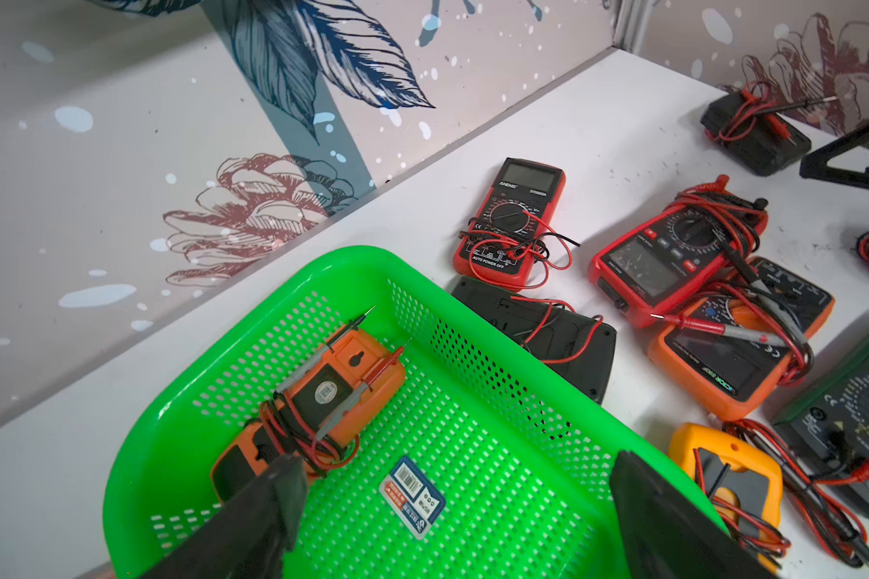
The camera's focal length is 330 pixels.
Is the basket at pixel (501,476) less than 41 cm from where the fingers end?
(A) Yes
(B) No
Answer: (A)
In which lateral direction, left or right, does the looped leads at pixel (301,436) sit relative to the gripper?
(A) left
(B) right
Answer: (A)
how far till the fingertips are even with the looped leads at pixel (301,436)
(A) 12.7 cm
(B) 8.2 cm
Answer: (A)
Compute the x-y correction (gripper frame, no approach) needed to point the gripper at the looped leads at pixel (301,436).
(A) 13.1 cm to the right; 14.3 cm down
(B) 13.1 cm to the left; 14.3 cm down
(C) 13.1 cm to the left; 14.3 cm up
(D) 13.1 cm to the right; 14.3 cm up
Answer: (B)
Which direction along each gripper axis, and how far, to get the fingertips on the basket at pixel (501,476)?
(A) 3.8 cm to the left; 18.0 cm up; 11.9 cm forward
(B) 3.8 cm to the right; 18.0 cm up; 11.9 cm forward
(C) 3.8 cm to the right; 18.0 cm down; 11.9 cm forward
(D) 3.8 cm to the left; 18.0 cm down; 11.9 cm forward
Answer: (C)
